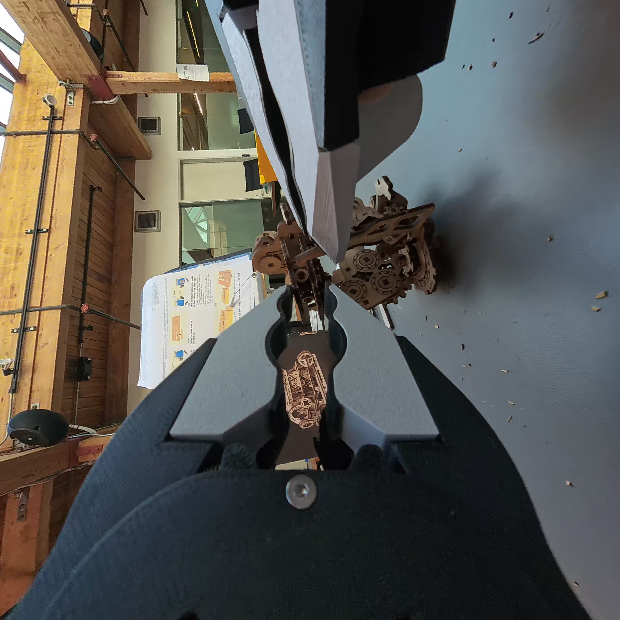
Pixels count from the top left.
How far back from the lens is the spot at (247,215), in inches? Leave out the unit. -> 194.8
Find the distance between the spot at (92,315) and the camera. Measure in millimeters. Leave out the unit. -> 3674
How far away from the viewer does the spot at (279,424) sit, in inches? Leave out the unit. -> 3.0
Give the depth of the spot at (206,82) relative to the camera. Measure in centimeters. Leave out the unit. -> 379.2
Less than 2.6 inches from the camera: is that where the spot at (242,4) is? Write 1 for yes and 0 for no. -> 0
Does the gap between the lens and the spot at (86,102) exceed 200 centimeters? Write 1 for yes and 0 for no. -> 1
